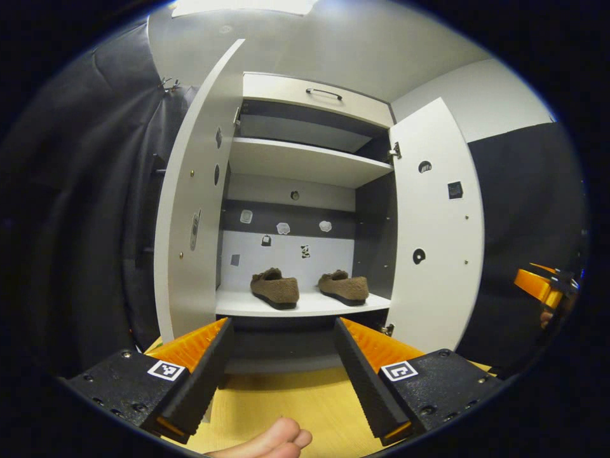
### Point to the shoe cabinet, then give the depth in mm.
<297, 191>, 721 mm

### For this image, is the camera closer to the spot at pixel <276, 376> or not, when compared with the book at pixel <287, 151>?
I don't see any book in this image.

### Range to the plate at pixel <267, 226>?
I don't see the plate anywhere in the frame.

